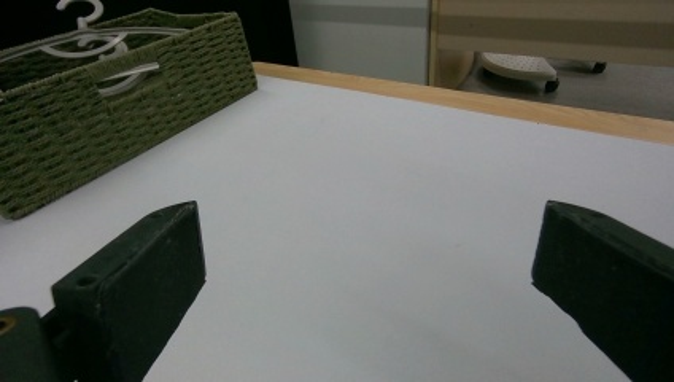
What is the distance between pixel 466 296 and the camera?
240mm

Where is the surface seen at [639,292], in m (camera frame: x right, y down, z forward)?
(0.058, 0.019, 0.065)

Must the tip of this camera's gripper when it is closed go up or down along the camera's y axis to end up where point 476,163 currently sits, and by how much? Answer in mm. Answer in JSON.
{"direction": "up", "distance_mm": 38}

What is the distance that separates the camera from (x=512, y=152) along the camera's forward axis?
36.1 centimetres

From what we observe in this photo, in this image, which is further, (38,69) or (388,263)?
(38,69)

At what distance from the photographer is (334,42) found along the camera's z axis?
5.242 ft

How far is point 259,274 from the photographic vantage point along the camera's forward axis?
276mm

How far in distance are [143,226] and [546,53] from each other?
1508 millimetres

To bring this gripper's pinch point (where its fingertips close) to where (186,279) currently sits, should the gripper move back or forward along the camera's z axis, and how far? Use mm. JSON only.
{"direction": "back", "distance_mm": 30}

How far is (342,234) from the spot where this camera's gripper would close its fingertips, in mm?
189

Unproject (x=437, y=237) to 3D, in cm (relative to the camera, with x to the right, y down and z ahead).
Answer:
(8.4, 3.8, 28.4)

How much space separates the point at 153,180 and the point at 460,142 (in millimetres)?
355

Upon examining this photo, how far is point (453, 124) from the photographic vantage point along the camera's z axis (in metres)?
0.415

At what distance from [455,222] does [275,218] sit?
16.2cm

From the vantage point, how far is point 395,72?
155.1cm

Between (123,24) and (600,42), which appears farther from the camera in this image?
(600,42)

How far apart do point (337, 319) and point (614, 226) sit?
192 millimetres

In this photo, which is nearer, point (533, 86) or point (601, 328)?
point (601, 328)

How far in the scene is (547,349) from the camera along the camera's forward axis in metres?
0.206

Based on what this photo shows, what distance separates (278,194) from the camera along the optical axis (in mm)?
352

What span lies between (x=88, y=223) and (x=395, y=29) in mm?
1391

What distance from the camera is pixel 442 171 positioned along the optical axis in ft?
1.150

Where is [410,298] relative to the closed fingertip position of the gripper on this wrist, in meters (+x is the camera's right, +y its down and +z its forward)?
(0.044, 0.067, 0.132)

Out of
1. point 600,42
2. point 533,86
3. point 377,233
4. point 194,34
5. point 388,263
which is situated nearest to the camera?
point 388,263

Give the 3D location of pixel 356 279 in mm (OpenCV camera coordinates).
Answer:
(16, 66, 262)

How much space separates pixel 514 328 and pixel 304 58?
5.604ft

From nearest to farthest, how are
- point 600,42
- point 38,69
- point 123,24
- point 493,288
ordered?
point 493,288 < point 38,69 < point 123,24 < point 600,42
